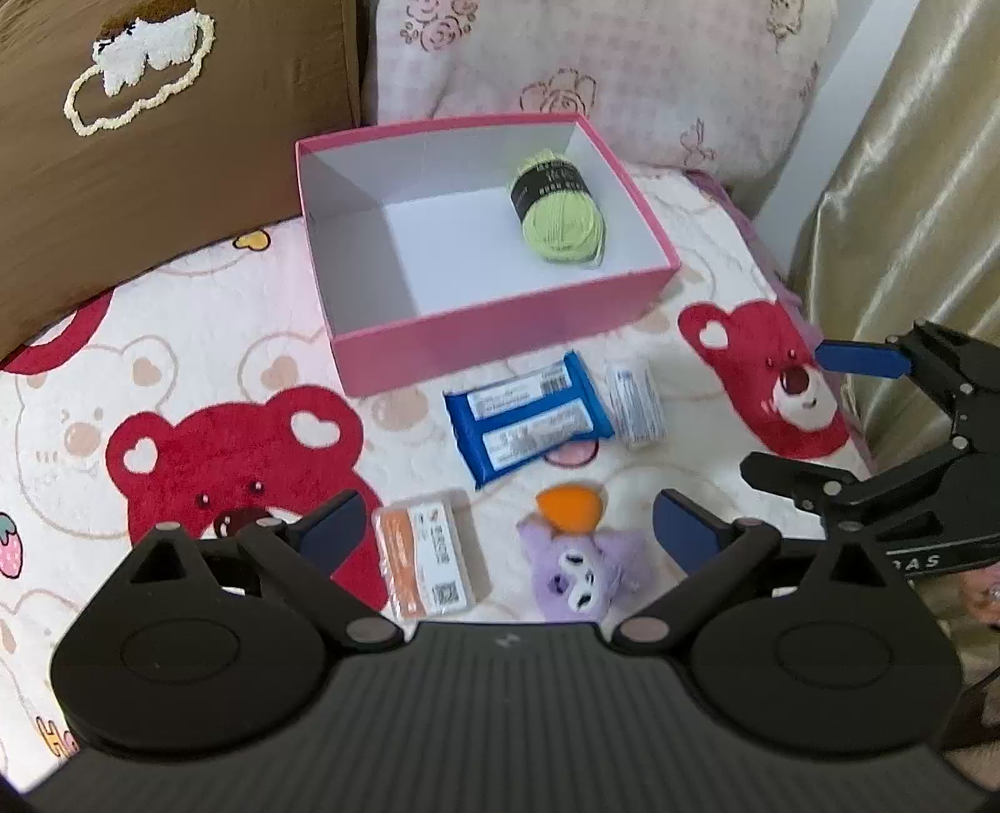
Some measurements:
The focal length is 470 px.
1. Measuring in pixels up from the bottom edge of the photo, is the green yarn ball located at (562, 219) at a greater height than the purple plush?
yes
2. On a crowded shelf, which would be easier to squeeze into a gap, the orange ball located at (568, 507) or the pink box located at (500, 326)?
the orange ball
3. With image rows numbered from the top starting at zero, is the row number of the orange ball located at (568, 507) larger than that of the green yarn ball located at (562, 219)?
yes
